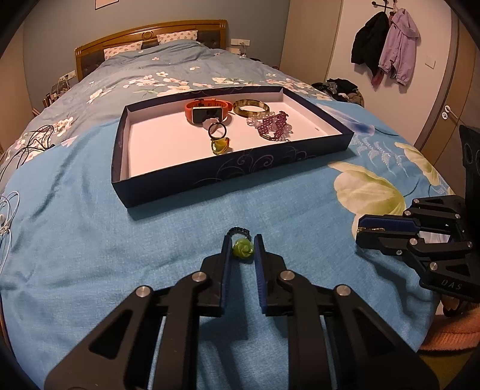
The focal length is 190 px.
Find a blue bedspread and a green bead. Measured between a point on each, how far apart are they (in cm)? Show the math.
Blue bedspread: at (110, 241), depth ~ 12.0 cm
Green bead: at (242, 248), depth ~ 12.3 cm
Difference across the image ~ 10.8 cm
Depth difference = 12.3 - 12.0 = 0.3 cm
Distance = sqrt(difference across the image**2 + depth difference**2) = sqrt(10.8**2 + 0.3**2) = 10.8 cm
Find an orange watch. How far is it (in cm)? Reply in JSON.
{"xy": [199, 110], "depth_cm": 22.7}
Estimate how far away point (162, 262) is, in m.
0.12
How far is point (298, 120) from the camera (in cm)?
28.7
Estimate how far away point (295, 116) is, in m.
0.30
